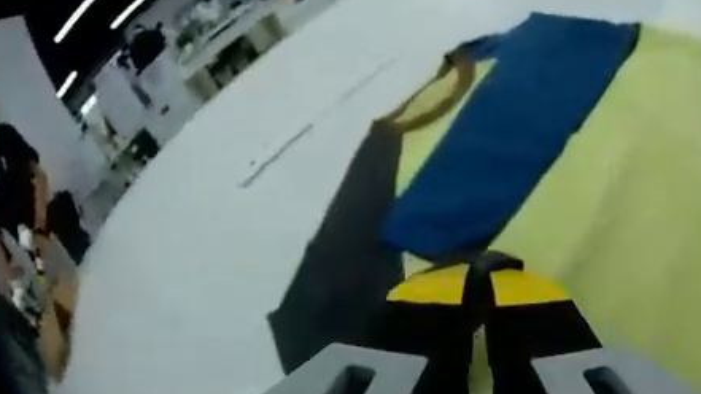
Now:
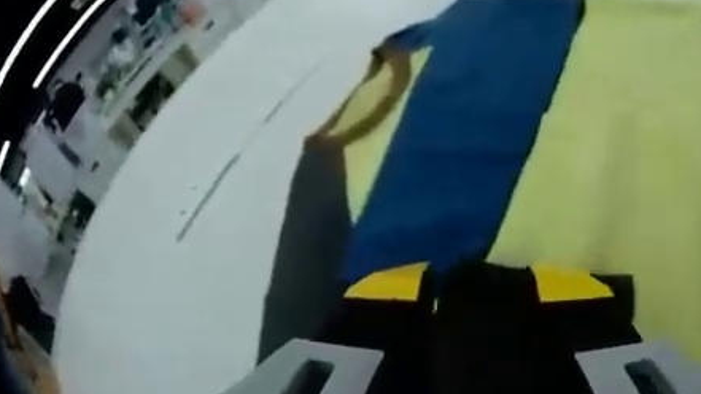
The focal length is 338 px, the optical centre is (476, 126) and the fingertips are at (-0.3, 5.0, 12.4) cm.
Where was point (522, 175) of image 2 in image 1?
[539, 184]
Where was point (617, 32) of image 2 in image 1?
[662, 68]
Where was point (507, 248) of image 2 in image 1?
[509, 241]
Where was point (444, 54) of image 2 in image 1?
[504, 68]
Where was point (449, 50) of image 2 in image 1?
[509, 64]
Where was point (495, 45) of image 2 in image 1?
[549, 66]
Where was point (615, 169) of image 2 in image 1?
[620, 192]
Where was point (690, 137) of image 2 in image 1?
[700, 176]
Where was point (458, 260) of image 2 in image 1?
[466, 241]
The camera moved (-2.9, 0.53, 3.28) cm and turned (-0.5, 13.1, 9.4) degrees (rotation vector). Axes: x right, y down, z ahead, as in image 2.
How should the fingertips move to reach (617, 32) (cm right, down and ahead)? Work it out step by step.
Same point in image 1: (662, 68)
Lens distortion: too large to triangulate
Estimated depth ≈ 25.9 cm
Right of the camera ≈ 11.8 cm
Down from the camera ≈ -7.9 cm
From the fingertips = (right, down, depth) - fingertips = (11.8, -7.9, 25.9) - (-0.3, 5.0, 12.4) = (12.1, -12.9, 13.5) cm
If I closed now, would that point be between the fingertips? no
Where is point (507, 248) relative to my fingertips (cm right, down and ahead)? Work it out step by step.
Same point in image 1: (509, 241)
Lens distortion: small
Corrected for the turn = (509, 241) rotated by (0.5, -13.1, -9.4) degrees = (450, 237)
Disparity in x = 450 - 507 = -57 px
Pixels from centre = 450 - 476 = -26 px
Depth = (focal length * move right - pixels from centre * move ahead) / disparity = (338 * (-2.9) - (-26) * 3.28) / (-57) = (-980.2 - (-85.28)) / (-57) = -894.92 / (-57) = 15.7 cm
Right of the camera ≈ 1.5 cm
Down from the camera ≈ 6.0 cm
From the fingertips = (right, down, depth) - fingertips = (1.5, 6.0, 15.7) - (-0.3, 5.0, 12.4) = (1.8, 1.0, 3.3) cm
If I closed now, would that point be between the fingertips? no
